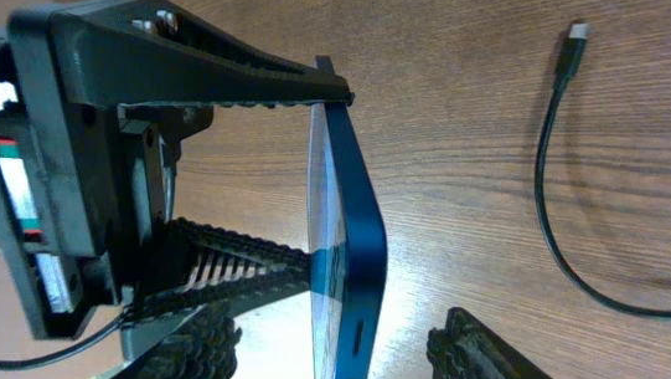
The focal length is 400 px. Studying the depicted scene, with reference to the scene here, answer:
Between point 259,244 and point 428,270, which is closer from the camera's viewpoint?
point 259,244

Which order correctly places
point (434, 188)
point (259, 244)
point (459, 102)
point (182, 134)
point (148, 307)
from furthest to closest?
point (434, 188)
point (459, 102)
point (182, 134)
point (259, 244)
point (148, 307)

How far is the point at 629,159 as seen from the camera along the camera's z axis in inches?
7.55

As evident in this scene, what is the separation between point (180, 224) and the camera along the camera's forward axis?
19.5cm

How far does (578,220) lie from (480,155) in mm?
63

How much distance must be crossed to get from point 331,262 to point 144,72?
0.220ft

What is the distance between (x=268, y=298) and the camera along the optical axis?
0.166 m

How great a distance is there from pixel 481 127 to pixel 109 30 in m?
0.201

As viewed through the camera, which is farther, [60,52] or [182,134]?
[182,134]

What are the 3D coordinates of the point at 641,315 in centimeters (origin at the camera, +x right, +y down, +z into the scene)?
(14.4, 5.9, 18.8)

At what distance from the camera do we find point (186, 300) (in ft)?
0.512

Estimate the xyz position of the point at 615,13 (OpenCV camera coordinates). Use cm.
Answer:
(13.1, -8.2, 18.2)

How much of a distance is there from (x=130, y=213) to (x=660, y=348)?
25.9 centimetres

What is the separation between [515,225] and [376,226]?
0.632ft

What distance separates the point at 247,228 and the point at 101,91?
340mm

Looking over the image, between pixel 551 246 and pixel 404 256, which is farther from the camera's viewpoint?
pixel 404 256

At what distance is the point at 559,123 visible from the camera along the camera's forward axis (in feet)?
0.684

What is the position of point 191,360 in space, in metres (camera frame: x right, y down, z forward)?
(-0.026, 0.031, 0.074)

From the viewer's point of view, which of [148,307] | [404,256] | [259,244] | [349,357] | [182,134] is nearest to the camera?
[349,357]

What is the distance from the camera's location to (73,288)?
13.9 centimetres

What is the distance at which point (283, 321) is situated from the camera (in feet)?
1.385

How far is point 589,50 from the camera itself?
0.193 metres

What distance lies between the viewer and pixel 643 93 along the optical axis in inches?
7.18
